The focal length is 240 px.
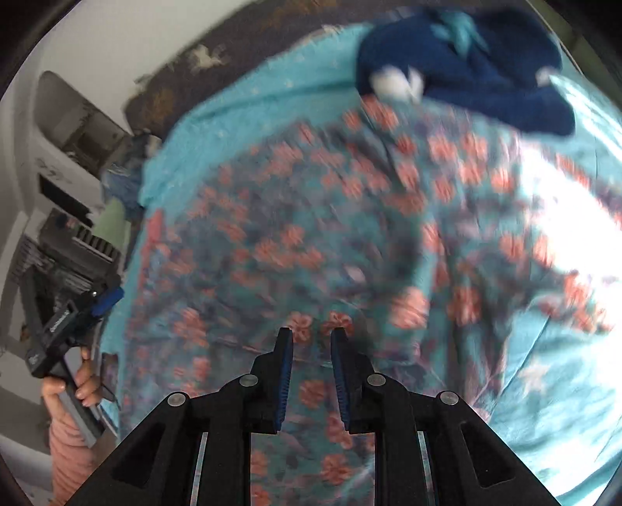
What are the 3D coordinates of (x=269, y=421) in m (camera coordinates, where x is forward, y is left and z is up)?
(0.062, 0.013, -0.045)

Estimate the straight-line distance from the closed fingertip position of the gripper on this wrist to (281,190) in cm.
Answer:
16.2

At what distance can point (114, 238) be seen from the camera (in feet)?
3.223

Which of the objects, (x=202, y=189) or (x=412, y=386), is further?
(x=202, y=189)

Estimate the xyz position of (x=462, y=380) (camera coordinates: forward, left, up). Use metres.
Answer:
(0.106, -0.083, -0.059)

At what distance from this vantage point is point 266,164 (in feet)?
0.894

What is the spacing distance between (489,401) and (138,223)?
1.411 meters

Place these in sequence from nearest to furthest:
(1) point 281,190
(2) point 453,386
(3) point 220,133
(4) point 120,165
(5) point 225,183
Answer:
1. (2) point 453,386
2. (1) point 281,190
3. (5) point 225,183
4. (3) point 220,133
5. (4) point 120,165

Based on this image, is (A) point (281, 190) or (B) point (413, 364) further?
(A) point (281, 190)

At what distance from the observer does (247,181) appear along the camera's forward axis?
10.99 inches

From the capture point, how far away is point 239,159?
0.325 metres

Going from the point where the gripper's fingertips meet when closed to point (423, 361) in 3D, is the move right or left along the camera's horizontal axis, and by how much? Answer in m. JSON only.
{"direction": "right", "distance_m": 0.063}

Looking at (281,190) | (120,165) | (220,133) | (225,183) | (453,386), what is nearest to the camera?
(453,386)

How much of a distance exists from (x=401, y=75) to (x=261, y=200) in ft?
0.627

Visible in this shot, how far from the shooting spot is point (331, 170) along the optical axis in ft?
0.680

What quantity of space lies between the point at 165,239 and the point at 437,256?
40.5 centimetres

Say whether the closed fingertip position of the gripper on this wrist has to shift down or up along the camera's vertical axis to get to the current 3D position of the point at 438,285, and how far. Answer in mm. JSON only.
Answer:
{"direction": "up", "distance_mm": 30}

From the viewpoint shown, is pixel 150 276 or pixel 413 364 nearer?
pixel 413 364

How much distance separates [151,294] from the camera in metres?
0.304

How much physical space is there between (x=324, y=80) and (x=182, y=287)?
553 millimetres

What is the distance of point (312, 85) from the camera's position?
0.465 metres

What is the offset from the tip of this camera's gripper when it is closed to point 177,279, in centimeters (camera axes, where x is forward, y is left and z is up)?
(14.5, 17.3, 2.9)

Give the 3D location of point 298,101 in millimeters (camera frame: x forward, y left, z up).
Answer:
(489, 36, 430)

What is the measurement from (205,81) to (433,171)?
41.21 inches

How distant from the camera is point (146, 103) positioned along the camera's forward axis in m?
0.810

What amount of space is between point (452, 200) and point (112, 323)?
3.641ft

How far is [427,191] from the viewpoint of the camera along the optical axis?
0.487 feet
